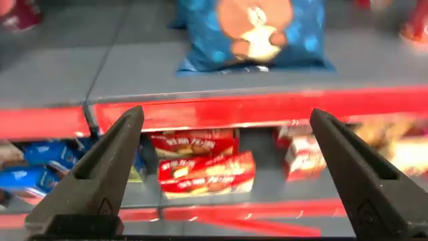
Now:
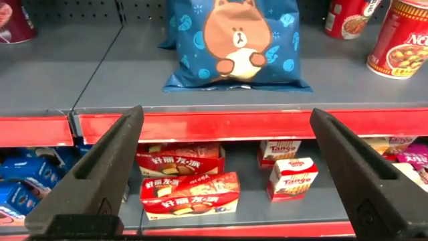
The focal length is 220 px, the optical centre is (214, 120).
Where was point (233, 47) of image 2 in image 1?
[249, 25]
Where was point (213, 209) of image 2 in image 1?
[229, 188]
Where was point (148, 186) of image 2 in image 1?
[164, 167]
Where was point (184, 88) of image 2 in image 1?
[198, 71]
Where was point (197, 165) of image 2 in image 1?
[212, 146]
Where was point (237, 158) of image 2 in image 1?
[251, 136]
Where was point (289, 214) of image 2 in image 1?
[305, 192]
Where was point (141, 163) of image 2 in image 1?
[156, 145]
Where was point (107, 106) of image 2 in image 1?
[120, 94]
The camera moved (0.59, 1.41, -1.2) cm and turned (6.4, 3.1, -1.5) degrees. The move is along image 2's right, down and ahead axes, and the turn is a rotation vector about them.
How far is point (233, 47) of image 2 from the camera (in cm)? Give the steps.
Same point in image 1: (249, 25)
Lens distortion: small
With the camera's turn undone = (249, 25) rotated by (-6.4, -3.1, 1.5) degrees = (238, 54)
Disparity in y = 54 - 47 = 7 px, too small to triangulate
Depth: about 28.5 cm
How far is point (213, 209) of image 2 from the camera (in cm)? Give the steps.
Same point in image 1: (229, 188)
Lens distortion: small
With the camera's turn undone = (229, 188) rotated by (-6.4, -3.1, 1.5) degrees = (215, 216)
Disparity in y = 216 - 209 = 7 px, too small to triangulate
Depth: about 59.8 cm
